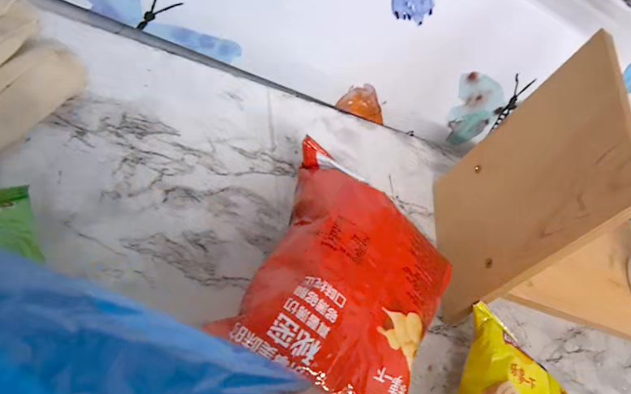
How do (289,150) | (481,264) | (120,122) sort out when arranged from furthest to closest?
(289,150)
(481,264)
(120,122)

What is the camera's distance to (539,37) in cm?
53.9

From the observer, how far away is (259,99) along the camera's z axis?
0.514 metres

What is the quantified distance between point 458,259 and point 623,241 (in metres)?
0.241

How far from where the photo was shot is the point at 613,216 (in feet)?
1.165

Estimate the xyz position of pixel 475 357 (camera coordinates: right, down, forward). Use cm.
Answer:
(13.6, 12.6, 43.1)

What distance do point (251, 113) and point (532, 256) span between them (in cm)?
26.2

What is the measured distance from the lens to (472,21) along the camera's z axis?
52.1cm

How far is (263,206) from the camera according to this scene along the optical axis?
1.511 feet

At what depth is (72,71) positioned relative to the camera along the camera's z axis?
437 mm

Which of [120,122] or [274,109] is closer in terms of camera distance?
[120,122]

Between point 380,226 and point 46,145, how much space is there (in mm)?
224

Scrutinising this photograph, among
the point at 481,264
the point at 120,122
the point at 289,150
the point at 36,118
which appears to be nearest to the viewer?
the point at 36,118

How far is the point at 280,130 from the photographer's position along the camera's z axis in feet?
1.670

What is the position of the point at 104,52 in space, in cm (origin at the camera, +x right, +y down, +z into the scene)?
(-14.8, -9.3, 46.1)

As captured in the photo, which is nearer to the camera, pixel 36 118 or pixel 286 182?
pixel 36 118

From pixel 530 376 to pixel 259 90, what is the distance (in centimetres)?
33.2

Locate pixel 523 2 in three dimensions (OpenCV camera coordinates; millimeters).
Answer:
(194, -164, 508)

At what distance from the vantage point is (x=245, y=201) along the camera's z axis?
454 millimetres

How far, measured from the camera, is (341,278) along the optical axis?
14.30 inches

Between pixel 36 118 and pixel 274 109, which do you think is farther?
pixel 274 109

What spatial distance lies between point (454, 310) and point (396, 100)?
21.8 cm

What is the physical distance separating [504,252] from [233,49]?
290 mm
